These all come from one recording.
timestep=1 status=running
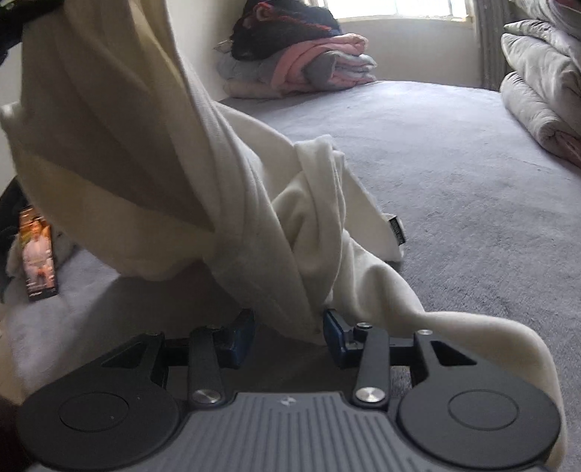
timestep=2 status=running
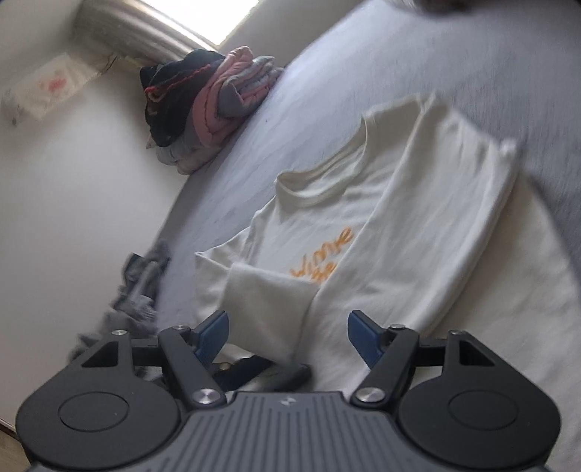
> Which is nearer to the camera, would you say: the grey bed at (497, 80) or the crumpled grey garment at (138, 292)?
The grey bed.
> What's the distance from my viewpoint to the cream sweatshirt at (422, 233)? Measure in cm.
It's about 18.0 cm away.
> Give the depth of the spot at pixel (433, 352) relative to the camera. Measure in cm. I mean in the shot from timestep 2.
About 8.0 cm.
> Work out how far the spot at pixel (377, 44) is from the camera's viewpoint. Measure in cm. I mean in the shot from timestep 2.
It's 47.9 cm away.
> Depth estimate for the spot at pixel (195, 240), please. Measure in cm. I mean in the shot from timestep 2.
Maybe 66.6 cm.
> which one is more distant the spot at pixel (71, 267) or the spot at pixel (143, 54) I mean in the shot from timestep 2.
The spot at pixel (143, 54) sits farther back.
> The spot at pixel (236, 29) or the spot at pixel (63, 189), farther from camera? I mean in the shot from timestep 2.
The spot at pixel (236, 29) is further away.
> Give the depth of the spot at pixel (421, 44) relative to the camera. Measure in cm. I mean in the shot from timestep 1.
The spot at pixel (421, 44) sits about 171.3 cm away.
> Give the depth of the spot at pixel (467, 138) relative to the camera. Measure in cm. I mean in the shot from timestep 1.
Depth: 47.9 cm.
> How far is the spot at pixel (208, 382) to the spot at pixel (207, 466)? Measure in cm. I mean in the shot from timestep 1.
About 2.7 cm, straight-line.
